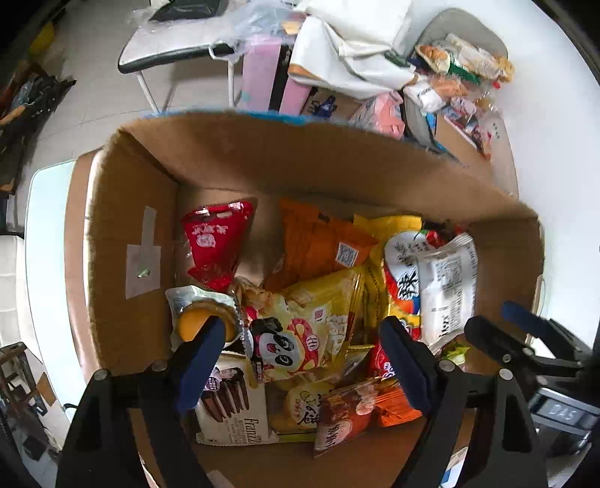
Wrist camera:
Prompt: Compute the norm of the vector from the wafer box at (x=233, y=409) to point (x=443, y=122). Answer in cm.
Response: around 83.2 centimeters

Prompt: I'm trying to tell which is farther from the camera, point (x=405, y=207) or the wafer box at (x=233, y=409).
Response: point (x=405, y=207)

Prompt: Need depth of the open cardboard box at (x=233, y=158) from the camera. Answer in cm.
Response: around 10.9 centimeters

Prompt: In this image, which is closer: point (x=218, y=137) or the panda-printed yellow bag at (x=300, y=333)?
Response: point (x=218, y=137)

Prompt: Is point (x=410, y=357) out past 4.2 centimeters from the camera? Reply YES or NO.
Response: YES

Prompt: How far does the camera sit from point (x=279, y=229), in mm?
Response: around 179 millimeters

